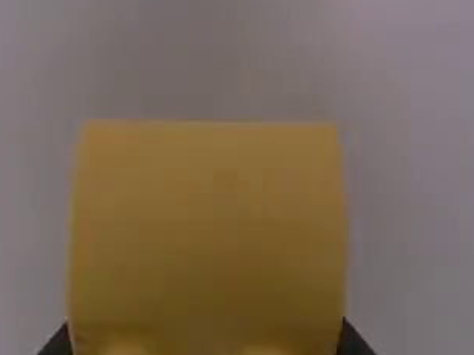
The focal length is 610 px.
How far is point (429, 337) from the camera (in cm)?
15.1
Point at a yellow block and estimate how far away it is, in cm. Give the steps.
Position in the image: (207, 235)
Edge pixels: (68, 304), (343, 304)
Apparent size = 343 - 68 = 275 px
Physical size ≈ 3.3 cm
Depth = focal length * physical size / apparent size = 610 * 3.3 / 275 = 7.3 cm
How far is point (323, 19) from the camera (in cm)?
13.3
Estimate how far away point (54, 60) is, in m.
0.138
